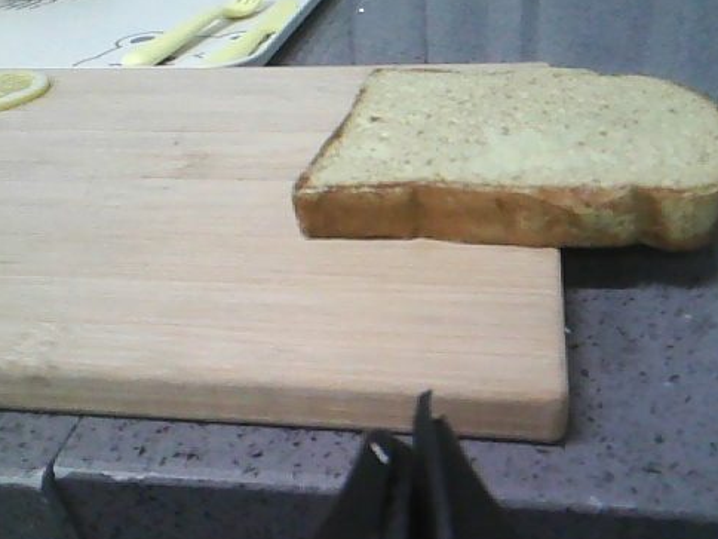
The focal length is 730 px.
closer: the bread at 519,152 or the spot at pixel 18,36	the bread at 519,152
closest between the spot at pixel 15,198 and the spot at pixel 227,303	the spot at pixel 227,303
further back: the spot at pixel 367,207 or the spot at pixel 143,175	the spot at pixel 143,175
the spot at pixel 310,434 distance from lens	19.0 cm
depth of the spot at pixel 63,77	40.3 cm
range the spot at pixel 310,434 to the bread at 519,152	11.9 cm
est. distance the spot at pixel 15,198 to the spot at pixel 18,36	29.7 cm
